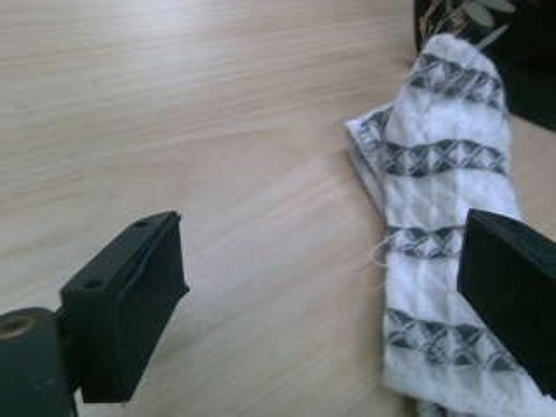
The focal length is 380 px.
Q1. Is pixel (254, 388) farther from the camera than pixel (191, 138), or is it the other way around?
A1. pixel (191, 138)

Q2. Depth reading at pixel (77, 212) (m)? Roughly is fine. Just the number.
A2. 0.14

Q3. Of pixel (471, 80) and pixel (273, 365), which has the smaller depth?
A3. pixel (273, 365)

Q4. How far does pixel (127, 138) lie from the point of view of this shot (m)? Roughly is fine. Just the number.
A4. 0.16

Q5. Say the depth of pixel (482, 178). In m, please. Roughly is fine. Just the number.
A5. 0.14

